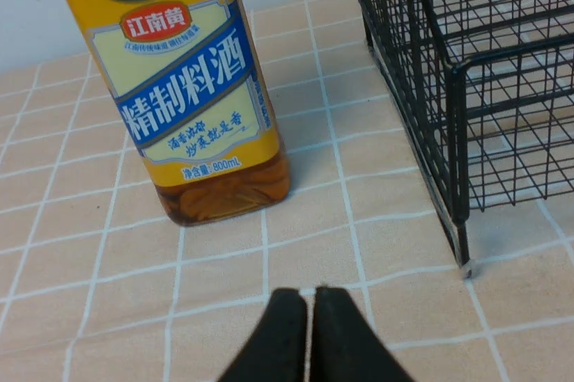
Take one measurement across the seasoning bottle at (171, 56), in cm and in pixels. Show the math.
True size ≈ 7.8 cm
Edge pixels: (102, 76), (250, 34)
Size in pixels = sqrt((250 - 102)^2 + (76 - 34)^2) = 154 px
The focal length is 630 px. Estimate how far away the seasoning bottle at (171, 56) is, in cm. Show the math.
Distance = focal length * true size / size in pixels = 630 * 7.8 / 154 = 31.9 cm
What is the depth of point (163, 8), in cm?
29.8
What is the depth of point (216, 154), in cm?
35.7
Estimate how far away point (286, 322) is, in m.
0.10
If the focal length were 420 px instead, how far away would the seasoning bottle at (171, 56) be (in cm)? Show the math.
Distance = focal length * true size / size in pixels = 420 * 7.8 / 154 = 21.3 cm
